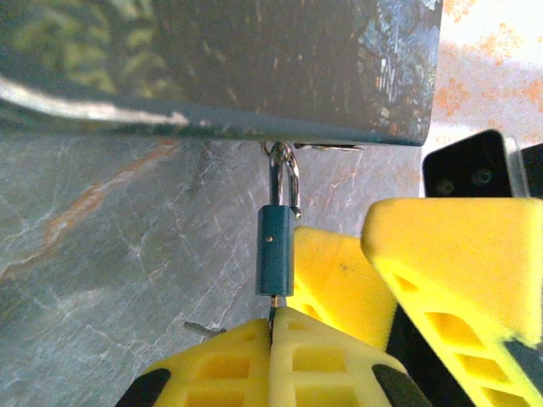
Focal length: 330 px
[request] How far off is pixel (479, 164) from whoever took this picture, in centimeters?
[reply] ~15.4 cm.
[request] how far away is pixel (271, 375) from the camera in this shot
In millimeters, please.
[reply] ~60 mm.
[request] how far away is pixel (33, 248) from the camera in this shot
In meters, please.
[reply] ~0.089 m.
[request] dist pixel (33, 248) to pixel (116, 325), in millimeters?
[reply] ~39 mm.
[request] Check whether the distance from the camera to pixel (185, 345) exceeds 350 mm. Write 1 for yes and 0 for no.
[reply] 0
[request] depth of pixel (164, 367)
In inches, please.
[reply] ~2.6 in.
